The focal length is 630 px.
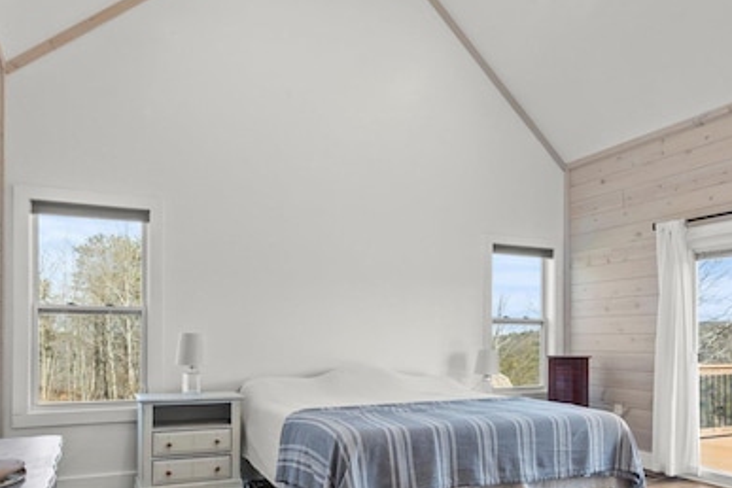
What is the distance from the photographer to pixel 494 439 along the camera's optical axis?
3245 mm

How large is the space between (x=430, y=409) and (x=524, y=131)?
3362 millimetres

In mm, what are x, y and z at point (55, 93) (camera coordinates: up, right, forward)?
(1009, -2103, 4312)

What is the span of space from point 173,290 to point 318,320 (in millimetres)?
1151

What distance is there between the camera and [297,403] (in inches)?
159

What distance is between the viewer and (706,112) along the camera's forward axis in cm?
487

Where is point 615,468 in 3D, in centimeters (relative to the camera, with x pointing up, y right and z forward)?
(-127, 142, 349)

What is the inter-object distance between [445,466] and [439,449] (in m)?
0.09

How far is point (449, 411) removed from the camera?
361cm

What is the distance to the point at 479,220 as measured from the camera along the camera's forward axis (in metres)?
5.76

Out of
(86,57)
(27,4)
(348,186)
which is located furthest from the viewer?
(348,186)

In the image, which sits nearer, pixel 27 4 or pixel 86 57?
pixel 27 4

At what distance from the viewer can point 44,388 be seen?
4187mm

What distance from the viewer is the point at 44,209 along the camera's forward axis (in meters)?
4.26

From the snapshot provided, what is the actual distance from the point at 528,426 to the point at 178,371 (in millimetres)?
2507

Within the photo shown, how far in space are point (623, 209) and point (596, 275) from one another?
2.13ft

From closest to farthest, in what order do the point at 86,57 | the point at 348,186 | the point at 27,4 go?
1. the point at 27,4
2. the point at 86,57
3. the point at 348,186

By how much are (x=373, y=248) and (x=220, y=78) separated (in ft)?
5.86

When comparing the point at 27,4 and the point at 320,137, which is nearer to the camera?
the point at 27,4

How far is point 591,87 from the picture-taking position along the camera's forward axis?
540cm

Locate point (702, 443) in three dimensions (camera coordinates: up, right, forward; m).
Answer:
(-1.57, 2.63, 4.83)

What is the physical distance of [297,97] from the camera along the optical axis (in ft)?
16.7

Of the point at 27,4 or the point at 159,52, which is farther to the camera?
the point at 159,52
